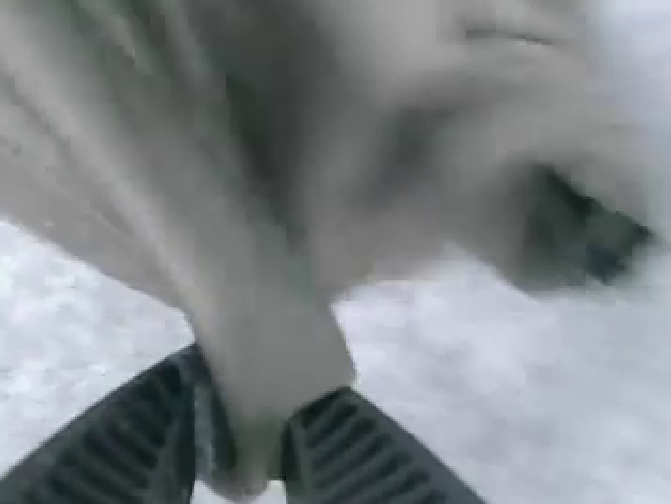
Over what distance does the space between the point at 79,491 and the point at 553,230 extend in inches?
6.62

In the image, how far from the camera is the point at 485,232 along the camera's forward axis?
0.755ft

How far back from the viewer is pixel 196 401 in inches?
4.71

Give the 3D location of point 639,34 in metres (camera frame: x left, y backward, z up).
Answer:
(-0.081, -0.228, 0.058)

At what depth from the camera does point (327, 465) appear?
0.106m

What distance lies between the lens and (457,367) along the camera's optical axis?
0.862 ft

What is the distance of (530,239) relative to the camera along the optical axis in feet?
0.770

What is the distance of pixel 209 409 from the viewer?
121mm

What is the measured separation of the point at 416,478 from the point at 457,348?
161 millimetres

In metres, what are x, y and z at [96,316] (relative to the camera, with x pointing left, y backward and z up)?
(0.068, -0.241, -0.019)

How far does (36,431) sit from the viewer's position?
0.253 meters

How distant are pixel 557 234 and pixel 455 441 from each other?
78 millimetres

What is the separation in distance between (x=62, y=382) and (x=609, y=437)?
17.3 centimetres

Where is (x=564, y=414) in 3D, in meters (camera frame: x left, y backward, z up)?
(-0.073, -0.274, -0.052)

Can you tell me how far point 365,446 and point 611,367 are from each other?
0.181m

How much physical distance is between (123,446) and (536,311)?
0.177 meters

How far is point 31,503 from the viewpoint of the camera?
0.303 ft

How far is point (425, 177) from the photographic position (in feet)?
0.721
